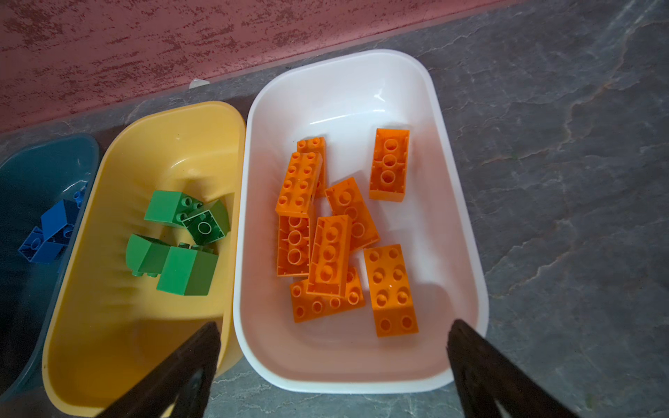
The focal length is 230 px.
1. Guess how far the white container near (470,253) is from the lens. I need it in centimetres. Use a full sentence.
From where the picture was taken, the white container near (470,253) is about 14.4 cm away.
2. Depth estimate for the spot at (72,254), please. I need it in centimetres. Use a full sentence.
The picture puts the spot at (72,254) at a depth of 21.0 cm.
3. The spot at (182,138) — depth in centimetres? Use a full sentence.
The estimated depth of the spot at (182,138) from the camera is 27.5 cm.
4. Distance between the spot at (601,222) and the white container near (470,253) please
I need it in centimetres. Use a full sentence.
From the spot at (601,222) to the white container near (470,253) it is 14.4 cm.
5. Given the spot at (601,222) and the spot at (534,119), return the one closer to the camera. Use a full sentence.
Between the spot at (601,222) and the spot at (534,119), the one that comes first in depth is the spot at (601,222).
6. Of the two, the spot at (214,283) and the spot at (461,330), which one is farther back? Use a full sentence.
Seen from the camera, of the spot at (214,283) and the spot at (461,330) the further one is the spot at (214,283).
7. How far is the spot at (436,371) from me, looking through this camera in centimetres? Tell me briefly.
The spot at (436,371) sits 13.2 cm from the camera.
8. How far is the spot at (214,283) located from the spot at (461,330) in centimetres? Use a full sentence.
Between the spot at (214,283) and the spot at (461,330), the distance is 23.1 cm.
